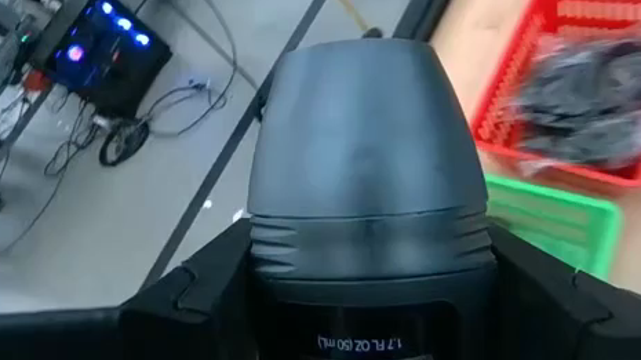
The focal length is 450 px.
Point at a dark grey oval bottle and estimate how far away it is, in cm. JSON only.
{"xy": [374, 264], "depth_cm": 7.3}
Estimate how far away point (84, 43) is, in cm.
213.5
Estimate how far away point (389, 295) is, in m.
0.072
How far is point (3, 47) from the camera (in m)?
2.110
